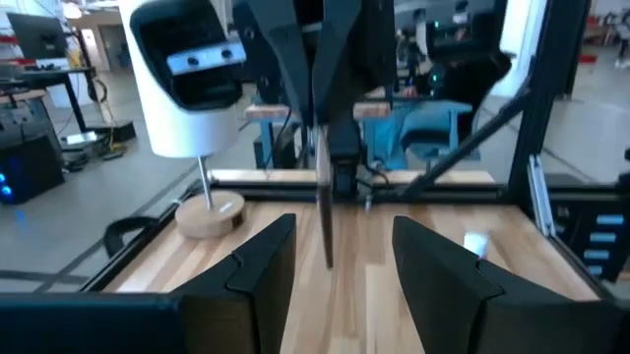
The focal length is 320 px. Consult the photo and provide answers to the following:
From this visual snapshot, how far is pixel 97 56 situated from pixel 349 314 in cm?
576.3

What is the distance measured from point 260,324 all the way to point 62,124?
5.190 m

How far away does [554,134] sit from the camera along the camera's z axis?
336.4 cm

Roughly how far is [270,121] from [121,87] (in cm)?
446.2

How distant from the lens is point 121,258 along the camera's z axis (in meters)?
0.545

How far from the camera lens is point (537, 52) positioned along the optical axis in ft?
1.771

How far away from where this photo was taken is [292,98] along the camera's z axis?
0.371 ft

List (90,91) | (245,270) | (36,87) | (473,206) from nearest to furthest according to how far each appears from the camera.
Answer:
1. (245,270)
2. (473,206)
3. (36,87)
4. (90,91)

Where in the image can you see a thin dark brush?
(325,211)

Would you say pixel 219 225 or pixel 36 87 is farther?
pixel 36 87

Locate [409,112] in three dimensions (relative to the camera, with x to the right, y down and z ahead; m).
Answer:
(0.642, -0.463, 2.197)

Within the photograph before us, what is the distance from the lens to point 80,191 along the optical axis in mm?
2987

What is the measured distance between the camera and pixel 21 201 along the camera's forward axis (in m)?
2.808

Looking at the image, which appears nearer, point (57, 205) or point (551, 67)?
point (551, 67)

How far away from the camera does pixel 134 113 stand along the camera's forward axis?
5030 millimetres

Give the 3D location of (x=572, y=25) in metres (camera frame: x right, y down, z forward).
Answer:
(0.411, -0.249, 0.507)

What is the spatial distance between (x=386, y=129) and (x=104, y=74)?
4.680 metres

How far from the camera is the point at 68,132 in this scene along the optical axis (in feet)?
13.194
